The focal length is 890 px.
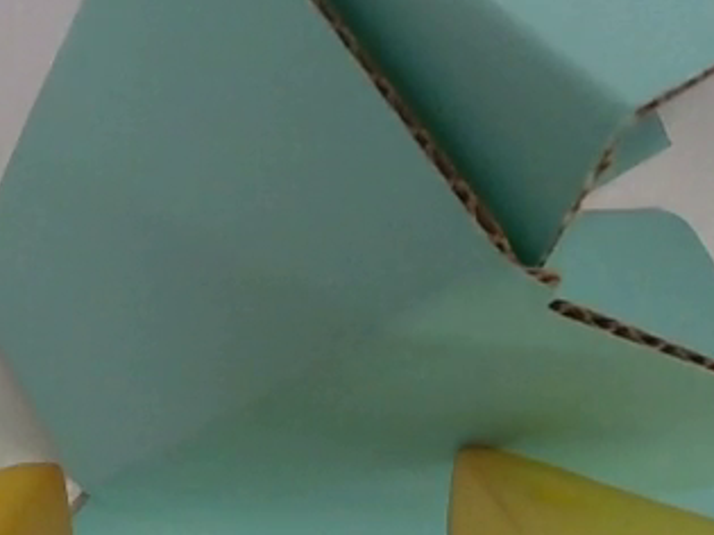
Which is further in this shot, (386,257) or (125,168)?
(125,168)

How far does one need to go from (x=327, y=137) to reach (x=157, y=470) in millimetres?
57

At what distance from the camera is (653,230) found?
25.4cm

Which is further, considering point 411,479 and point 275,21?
point 411,479

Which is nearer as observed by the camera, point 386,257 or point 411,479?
point 386,257

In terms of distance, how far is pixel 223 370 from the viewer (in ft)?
0.29

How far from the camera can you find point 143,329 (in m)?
0.10

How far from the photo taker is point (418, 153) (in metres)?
0.06

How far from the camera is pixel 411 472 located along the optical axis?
0.11m

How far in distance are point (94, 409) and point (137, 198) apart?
0.121ft

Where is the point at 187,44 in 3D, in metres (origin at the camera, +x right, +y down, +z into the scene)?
(-0.015, -0.019, 0.075)

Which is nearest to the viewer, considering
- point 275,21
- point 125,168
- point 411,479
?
point 275,21

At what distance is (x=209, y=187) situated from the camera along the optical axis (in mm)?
81

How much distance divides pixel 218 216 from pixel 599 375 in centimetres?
3.6

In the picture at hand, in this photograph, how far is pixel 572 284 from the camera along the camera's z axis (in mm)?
227

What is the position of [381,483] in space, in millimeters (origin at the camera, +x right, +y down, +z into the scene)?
(3, 26, 113)

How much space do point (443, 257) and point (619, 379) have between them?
0.089 feet

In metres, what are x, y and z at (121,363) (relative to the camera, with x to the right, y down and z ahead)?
(-0.028, 0.011, 0.104)

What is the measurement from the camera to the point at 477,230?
63 mm

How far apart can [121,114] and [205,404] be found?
0.03 meters

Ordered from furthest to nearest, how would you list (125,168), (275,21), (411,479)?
1. (411,479)
2. (125,168)
3. (275,21)

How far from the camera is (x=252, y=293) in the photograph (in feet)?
0.27
